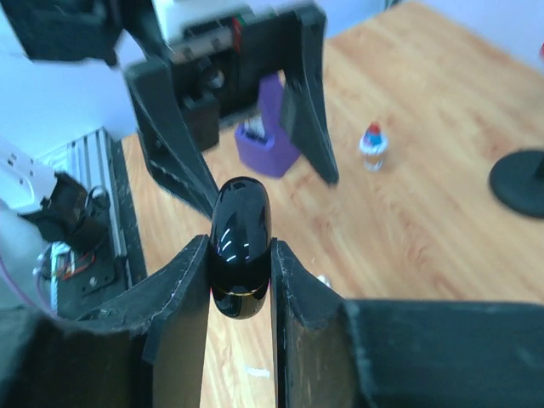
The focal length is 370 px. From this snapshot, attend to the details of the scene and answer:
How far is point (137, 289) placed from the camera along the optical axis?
0.090 m

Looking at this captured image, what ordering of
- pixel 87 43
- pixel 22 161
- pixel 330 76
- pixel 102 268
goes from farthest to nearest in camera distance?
1. pixel 330 76
2. pixel 102 268
3. pixel 22 161
4. pixel 87 43

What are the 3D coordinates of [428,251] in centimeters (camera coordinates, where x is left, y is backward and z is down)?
(-20.1, -47.8, 6.1)

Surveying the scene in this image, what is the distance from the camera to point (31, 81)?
2.246ft

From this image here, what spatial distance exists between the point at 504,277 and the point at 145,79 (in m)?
0.448

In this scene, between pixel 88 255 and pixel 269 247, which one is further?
pixel 88 255

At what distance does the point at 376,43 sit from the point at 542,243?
1.593 feet

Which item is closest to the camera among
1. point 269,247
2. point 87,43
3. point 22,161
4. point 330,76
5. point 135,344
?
point 135,344

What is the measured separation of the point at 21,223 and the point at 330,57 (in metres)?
0.706

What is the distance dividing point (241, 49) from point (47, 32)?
138 mm

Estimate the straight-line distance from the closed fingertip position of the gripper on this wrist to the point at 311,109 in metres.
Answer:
0.151

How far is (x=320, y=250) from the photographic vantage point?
0.515 m

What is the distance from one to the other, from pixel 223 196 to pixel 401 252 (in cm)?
39.9

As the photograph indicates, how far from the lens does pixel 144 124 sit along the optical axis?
220mm

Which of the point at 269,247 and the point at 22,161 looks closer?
the point at 269,247

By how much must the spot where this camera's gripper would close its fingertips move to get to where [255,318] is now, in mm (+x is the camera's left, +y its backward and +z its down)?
(10, -332, 134)

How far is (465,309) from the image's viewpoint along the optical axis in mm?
36

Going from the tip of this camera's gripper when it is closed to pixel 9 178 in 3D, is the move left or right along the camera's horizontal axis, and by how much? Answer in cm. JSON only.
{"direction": "left", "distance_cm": 32.1}

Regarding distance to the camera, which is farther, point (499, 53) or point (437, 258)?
point (499, 53)

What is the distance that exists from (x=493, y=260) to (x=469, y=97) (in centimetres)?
29.2

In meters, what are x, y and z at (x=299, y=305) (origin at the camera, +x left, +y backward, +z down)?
(-0.006, -0.079, 0.022)

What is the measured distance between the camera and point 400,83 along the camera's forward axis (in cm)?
66.1

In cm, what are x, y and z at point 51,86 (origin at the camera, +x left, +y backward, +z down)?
(44.3, -70.7, -23.6)

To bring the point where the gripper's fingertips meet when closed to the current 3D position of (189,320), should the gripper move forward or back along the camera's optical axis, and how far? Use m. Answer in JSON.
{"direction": "back", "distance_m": 0.056}

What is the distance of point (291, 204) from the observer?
57.1cm

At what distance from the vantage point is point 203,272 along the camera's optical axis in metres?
0.116

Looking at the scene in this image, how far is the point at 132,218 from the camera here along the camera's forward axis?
2.094 feet
